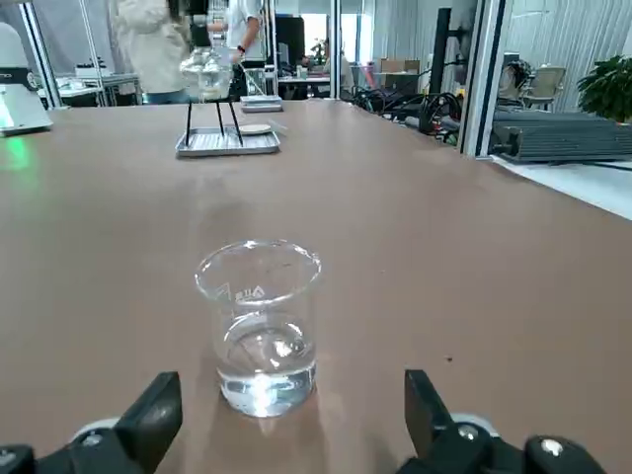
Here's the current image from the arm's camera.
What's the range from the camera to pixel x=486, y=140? 66.0 centimetres.
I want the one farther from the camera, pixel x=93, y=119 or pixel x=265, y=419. Pixel x=93, y=119.
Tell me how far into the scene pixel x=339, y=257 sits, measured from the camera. 34.4 centimetres.
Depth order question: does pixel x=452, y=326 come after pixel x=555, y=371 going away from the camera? Yes.
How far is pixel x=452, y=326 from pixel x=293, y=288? 11.6 centimetres.
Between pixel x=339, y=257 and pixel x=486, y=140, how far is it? 45.7 centimetres.
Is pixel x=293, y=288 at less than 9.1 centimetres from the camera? No.
